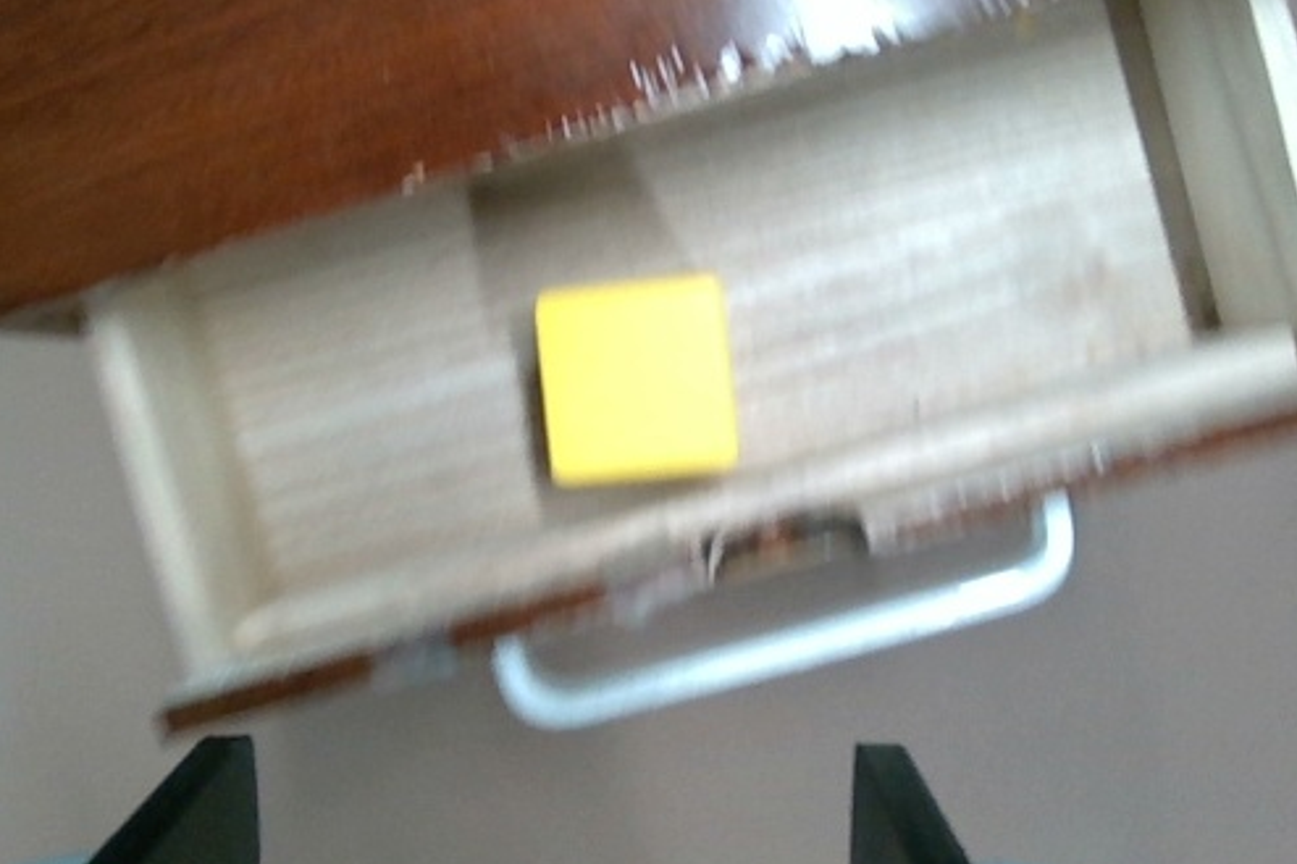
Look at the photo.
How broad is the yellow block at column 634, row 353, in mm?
~49 millimeters

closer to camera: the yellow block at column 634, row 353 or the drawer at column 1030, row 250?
the yellow block

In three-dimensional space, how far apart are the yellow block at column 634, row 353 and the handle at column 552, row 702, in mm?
~104 millimeters

